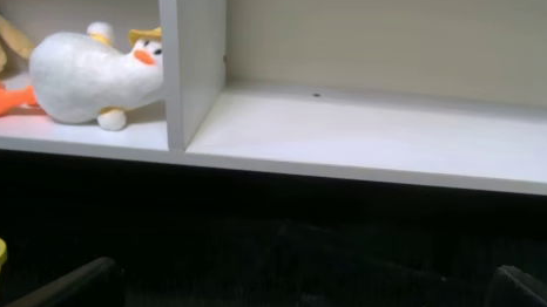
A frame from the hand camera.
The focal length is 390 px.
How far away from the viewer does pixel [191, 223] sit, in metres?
0.379
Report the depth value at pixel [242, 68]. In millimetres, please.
480
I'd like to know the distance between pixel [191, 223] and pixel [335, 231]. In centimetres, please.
14.0
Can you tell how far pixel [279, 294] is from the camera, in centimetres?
30.4
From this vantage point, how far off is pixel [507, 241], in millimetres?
369
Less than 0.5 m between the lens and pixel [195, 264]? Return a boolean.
true
